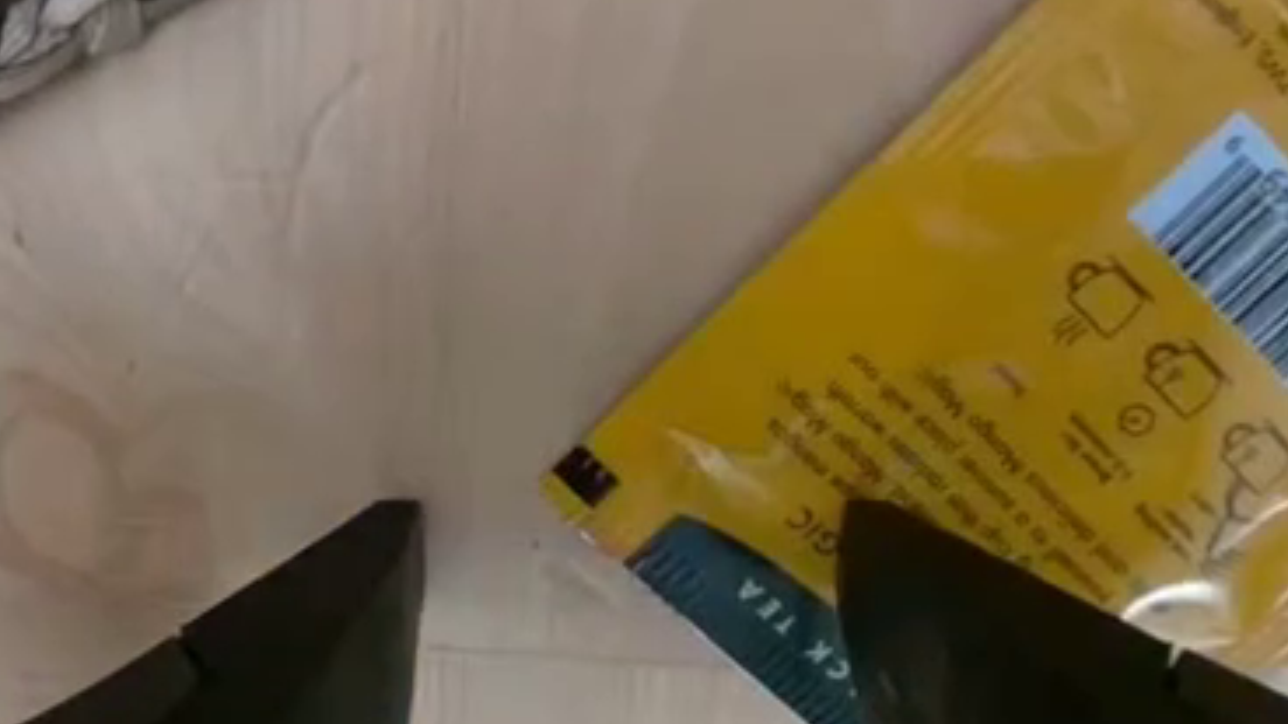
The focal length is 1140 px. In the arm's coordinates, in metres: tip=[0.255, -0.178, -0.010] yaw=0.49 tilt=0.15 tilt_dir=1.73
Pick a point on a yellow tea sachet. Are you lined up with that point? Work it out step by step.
Yellow tea sachet: at (1083, 382)
Spot straight below the gripper: (597, 553)
Gap right in the image ≈ 0.044 m
Gap up in the image ≈ 0.017 m
Image right, in the arm's axes = (cos(yaw), sin(yaw)) = (cos(0.49), sin(0.49)) = (0.882, 0.471)
Image up, in the arm's axes = (-sin(yaw), cos(yaw)) = (-0.471, 0.882)
Move = gap right * image right + gap up * image up = 0.044 * (0.882, 0.471) + 0.017 * (-0.471, 0.882) = (0.031, 0.036) m
New position = tip + move = (0.255, -0.178) + (0.031, 0.036) = (0.286, -0.142) m
Length of the move = sqrt(0.031^2 + 0.036^2) = 0.048 m
Lined up (within 0.02 m)? 0.048 >= 0.02, so no
